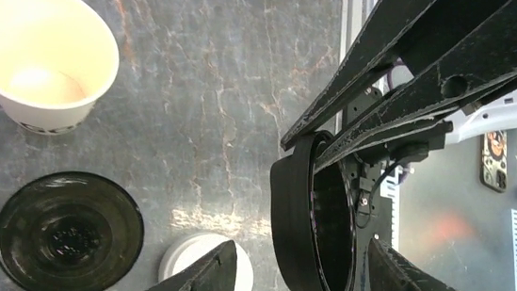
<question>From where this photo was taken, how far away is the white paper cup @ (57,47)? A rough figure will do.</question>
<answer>291 millimeters</answer>
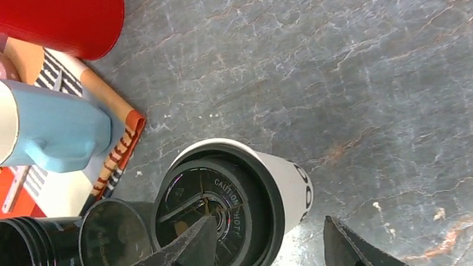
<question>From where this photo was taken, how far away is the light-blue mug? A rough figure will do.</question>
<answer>325 millimeters</answer>
